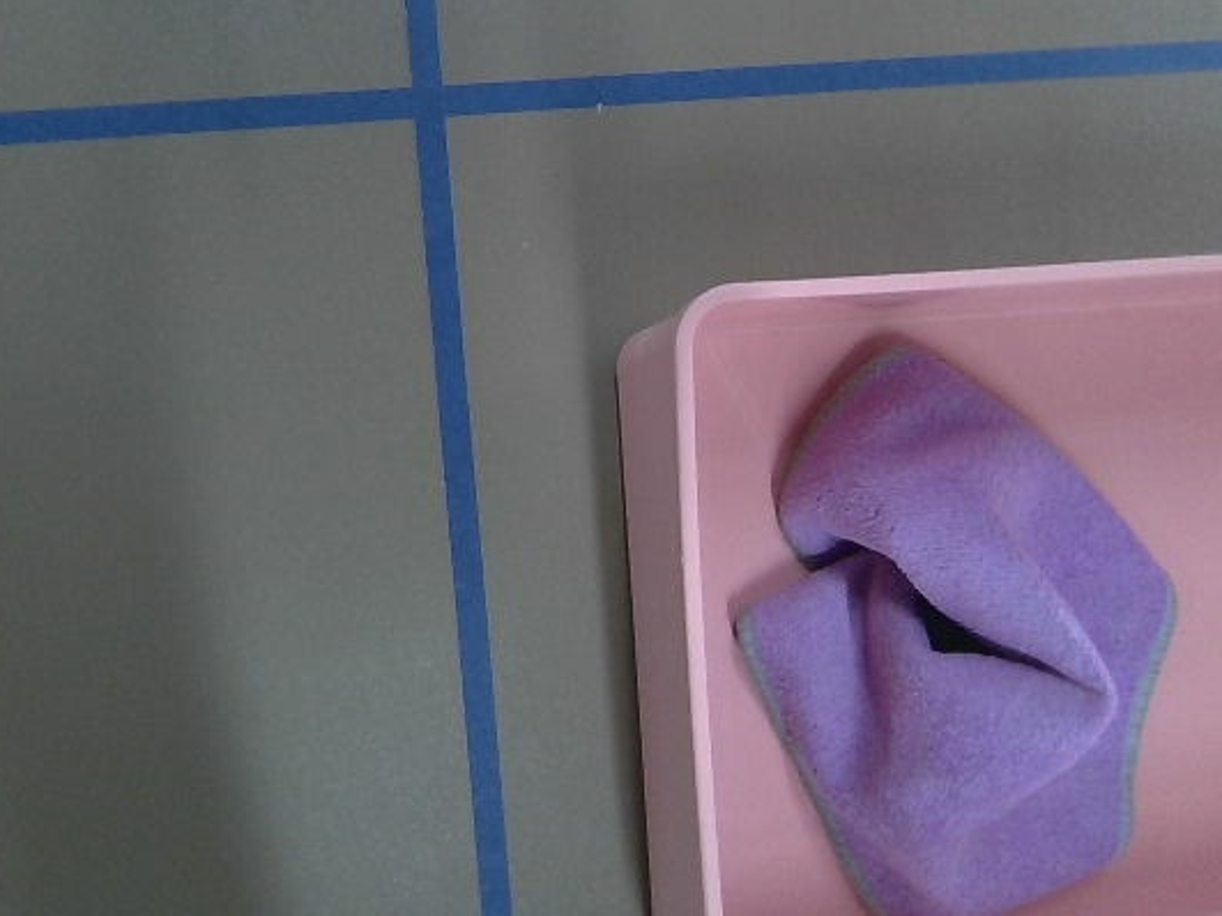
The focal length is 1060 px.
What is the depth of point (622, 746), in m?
0.359
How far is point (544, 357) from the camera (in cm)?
35.3
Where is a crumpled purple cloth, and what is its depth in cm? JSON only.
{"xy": [960, 615], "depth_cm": 30.6}
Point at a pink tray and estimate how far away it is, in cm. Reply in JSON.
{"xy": [737, 502], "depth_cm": 36.1}
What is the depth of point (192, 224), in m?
0.340
